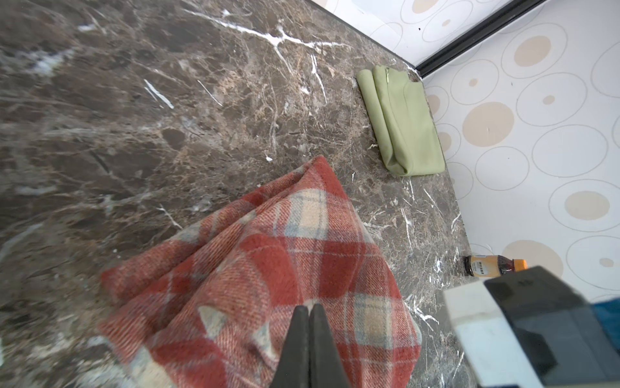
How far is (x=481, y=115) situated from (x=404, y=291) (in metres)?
0.51

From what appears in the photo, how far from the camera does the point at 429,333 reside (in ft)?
1.15

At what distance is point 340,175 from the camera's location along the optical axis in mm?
296

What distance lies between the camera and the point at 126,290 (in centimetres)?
12.7

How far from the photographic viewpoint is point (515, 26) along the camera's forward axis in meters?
0.51

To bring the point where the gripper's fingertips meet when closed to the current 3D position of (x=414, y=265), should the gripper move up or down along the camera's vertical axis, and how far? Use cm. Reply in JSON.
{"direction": "down", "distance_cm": 6.1}

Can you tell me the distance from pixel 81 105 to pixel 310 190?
0.17m

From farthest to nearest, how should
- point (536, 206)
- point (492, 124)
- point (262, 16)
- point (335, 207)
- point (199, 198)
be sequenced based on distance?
point (492, 124) > point (536, 206) > point (262, 16) > point (335, 207) > point (199, 198)

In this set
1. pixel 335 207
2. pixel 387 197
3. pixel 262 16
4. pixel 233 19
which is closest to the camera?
pixel 335 207

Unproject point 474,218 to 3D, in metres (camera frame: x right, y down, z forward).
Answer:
(0.463, 0.062, 0.601)

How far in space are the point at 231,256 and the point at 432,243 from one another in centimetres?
41.7

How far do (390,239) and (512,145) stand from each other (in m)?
0.46

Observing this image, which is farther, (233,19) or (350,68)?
(350,68)

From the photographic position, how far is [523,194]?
52.4cm

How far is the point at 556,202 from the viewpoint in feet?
1.60

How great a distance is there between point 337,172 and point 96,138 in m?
0.23

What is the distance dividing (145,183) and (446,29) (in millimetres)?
699

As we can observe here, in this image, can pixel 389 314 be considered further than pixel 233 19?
No

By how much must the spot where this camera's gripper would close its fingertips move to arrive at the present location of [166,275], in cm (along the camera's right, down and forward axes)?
(-8.6, -0.4, 3.9)

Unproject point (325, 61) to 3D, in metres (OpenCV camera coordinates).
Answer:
(0.026, -0.188, 0.331)

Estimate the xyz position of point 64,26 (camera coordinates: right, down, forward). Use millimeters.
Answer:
(-166, -107, 148)

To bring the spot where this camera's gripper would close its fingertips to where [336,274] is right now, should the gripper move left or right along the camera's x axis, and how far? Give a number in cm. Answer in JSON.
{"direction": "right", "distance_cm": 2.8}

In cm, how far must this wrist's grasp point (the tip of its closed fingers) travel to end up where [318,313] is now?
1.3

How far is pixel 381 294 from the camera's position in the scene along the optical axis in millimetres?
221

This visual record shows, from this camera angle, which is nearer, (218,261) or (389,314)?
(218,261)

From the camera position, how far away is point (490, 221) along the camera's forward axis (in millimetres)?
577

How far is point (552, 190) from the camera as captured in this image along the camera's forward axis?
0.49 m
